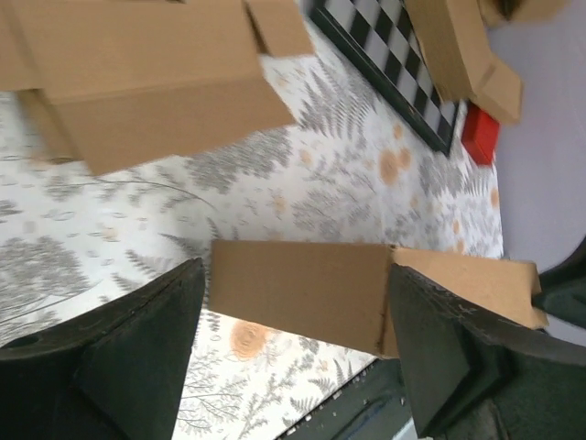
Question: what's the forward distance to the box at x=304, y=288 from the fingertips along the approach axis
(Unit: millimeters)
Answer: Approximately 52 mm.

Question: what's the forward distance to the checkered board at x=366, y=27 from the fingertips along the approach axis
(Unit: millimeters)
Answer: Approximately 388 mm.

Question: gripper has to go left to reach the checkered board?
Answer: no

Question: Could you tell me how far to the left or right the box at x=304, y=288 is from the fingers (millimeters)?
Answer: Something like 4 mm to the right.

